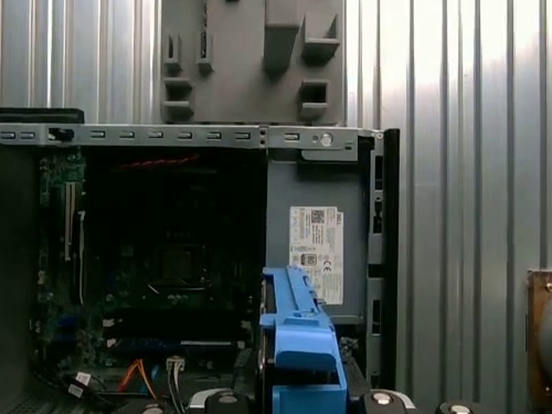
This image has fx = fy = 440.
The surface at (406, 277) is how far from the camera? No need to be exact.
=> around 509 mm
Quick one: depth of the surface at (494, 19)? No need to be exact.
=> around 509 mm
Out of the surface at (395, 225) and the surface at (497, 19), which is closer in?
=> the surface at (395, 225)
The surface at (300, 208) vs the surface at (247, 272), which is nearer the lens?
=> the surface at (300, 208)
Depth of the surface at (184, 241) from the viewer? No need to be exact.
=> around 484 mm
